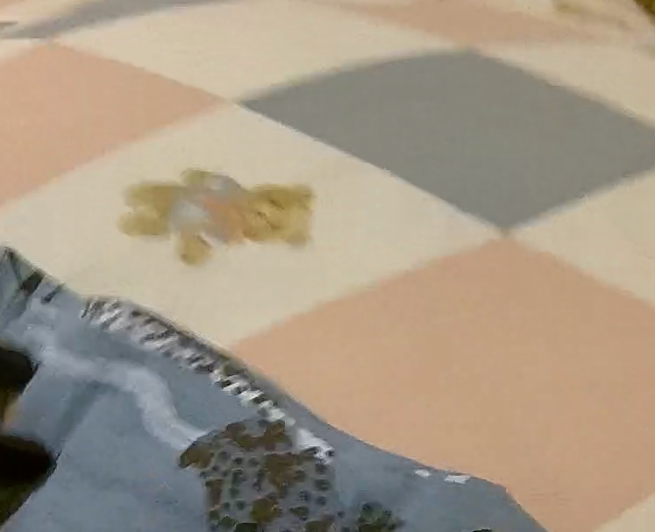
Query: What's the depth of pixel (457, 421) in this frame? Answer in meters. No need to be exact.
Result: 0.21
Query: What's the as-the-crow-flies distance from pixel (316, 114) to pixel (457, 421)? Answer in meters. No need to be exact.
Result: 0.18
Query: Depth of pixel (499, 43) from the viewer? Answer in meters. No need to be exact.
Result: 0.38
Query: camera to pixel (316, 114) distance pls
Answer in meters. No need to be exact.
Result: 0.32
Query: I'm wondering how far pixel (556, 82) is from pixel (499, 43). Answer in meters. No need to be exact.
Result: 0.05
